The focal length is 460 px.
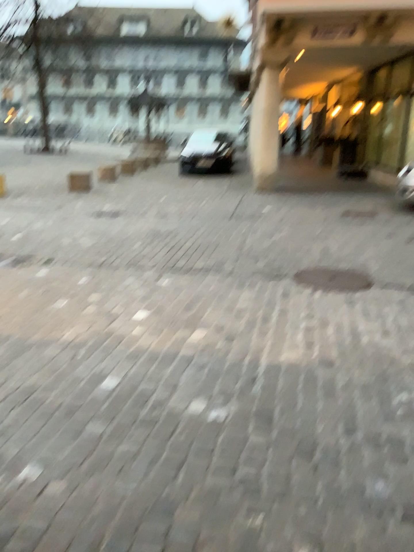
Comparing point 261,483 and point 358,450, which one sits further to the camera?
point 358,450

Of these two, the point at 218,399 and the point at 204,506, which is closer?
the point at 204,506

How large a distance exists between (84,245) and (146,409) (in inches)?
113

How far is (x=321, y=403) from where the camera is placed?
7.62ft

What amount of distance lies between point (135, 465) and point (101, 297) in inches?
80.2

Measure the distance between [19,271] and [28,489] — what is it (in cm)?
288

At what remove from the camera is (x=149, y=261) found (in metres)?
4.50

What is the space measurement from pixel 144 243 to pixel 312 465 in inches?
131

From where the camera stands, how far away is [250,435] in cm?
206

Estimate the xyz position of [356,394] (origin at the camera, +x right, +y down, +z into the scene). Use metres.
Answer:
(0.78, 0.65, 2.39)

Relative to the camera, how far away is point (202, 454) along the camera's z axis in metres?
1.93

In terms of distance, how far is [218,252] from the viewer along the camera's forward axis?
4691 mm

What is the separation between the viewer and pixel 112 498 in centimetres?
167

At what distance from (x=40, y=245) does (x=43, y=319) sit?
5.46 feet

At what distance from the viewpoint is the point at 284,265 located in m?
4.45

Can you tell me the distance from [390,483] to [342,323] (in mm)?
1610

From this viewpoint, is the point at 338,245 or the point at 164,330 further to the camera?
the point at 338,245

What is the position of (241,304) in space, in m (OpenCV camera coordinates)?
(0.28, 0.27, 3.63)

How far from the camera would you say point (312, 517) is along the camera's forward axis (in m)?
1.61

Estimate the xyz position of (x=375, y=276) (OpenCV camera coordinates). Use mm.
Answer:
(1567, 56, 4238)

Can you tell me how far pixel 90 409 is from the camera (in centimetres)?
224

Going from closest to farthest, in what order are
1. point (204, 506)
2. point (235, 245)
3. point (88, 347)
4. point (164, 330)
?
point (204, 506) < point (88, 347) < point (164, 330) < point (235, 245)

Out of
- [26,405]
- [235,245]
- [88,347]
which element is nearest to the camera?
[26,405]
